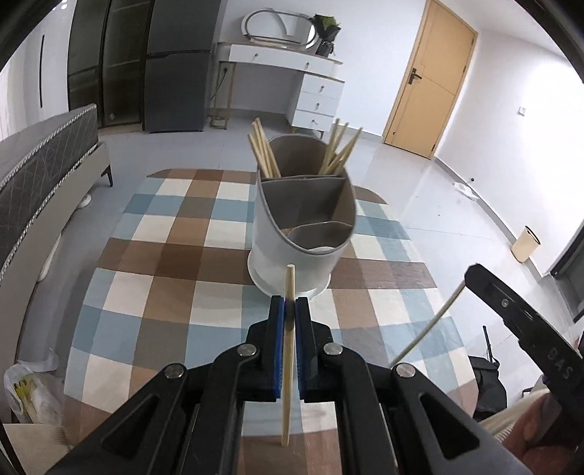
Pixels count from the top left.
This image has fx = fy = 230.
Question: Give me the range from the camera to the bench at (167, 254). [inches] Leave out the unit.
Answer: 12.1

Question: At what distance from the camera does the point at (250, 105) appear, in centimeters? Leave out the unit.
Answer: 196.8

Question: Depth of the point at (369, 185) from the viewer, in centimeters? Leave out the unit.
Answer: 145.6

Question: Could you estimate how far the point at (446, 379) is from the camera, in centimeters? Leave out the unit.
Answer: 24.2

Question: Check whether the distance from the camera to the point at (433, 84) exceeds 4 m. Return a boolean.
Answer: False

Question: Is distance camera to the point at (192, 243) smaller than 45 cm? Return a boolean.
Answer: True

